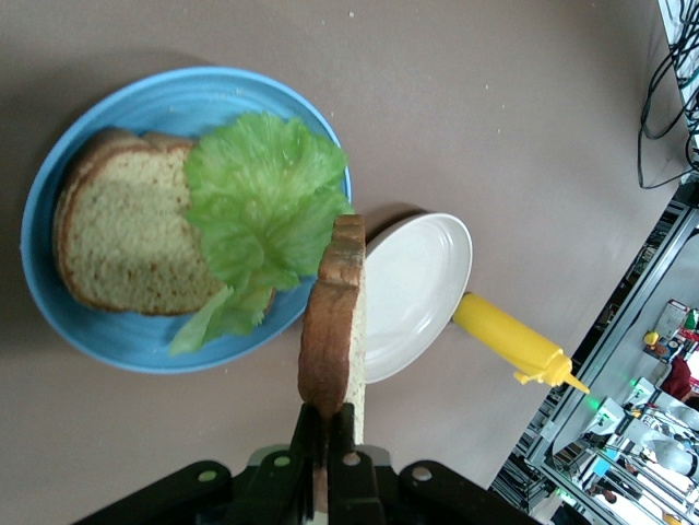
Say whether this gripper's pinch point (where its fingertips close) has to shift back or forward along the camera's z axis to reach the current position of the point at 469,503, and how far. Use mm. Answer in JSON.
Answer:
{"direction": "back", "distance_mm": 67}

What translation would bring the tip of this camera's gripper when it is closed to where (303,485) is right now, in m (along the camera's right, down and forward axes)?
(-0.004, -0.001, -0.045)

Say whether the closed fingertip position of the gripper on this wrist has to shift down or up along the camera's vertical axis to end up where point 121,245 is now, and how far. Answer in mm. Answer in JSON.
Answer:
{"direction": "up", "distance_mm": 74}

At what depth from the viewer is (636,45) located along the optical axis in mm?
578

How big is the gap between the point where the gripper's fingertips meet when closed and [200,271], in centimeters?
14.9

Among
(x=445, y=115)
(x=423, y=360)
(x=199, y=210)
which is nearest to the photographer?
(x=199, y=210)

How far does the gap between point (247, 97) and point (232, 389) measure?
25.1 cm

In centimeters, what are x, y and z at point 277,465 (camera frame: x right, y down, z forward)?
(-2.1, 5.4, 11.6)

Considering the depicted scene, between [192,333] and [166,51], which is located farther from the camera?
[192,333]

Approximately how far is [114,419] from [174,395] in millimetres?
44

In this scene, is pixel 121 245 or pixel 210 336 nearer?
pixel 121 245

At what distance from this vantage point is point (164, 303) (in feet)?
0.869

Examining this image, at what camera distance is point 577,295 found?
994 millimetres

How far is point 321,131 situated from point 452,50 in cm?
16.0

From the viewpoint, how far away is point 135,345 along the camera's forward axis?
27.7 cm

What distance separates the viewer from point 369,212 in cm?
38.9

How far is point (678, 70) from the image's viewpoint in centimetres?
71.5

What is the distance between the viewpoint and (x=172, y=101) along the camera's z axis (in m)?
0.228

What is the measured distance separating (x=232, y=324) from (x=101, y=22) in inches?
7.08

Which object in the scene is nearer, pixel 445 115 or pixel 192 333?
pixel 192 333

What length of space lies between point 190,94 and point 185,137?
23 millimetres

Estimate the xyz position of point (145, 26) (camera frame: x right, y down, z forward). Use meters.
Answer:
(-0.106, -0.123, 0.214)

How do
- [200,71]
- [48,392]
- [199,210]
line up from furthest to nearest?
[48,392] → [199,210] → [200,71]

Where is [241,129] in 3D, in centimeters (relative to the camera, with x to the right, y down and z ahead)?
(-6.6, -8.2, 25.1)

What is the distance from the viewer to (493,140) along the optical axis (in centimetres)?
46.1

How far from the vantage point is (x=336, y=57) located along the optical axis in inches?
11.51

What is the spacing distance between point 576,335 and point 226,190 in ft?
3.939
